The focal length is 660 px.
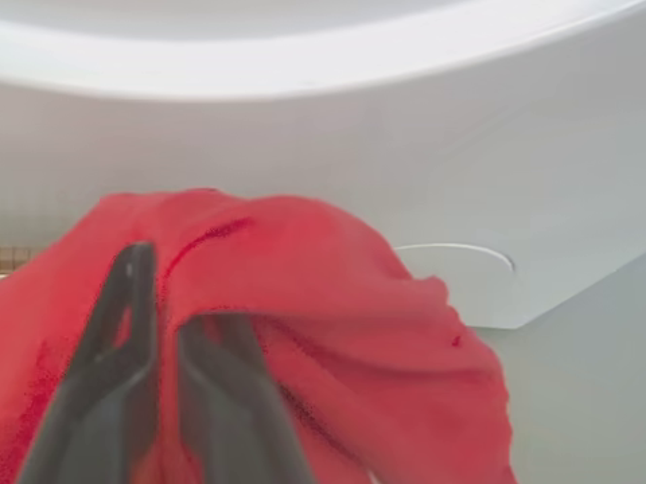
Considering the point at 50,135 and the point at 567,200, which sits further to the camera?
the point at 567,200

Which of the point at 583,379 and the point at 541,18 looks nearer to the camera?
the point at 541,18

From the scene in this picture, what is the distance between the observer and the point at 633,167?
31.8 cm

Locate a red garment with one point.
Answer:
(388, 359)

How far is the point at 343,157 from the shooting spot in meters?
0.29

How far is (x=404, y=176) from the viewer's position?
305 mm

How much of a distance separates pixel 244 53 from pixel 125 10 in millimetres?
46

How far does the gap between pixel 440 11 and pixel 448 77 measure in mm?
23

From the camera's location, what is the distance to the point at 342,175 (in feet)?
0.97

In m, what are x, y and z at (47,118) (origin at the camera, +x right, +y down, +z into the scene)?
(-0.107, -0.048, 0.243)

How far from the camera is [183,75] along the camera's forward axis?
24.1 centimetres

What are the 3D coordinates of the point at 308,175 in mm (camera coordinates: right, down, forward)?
(-7, -29, 294)

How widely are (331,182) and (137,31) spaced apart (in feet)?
0.36

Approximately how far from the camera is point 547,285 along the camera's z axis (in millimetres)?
427

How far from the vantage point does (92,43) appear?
23.1 cm

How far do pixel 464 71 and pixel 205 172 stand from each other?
0.363ft

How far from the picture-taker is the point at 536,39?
23.9cm
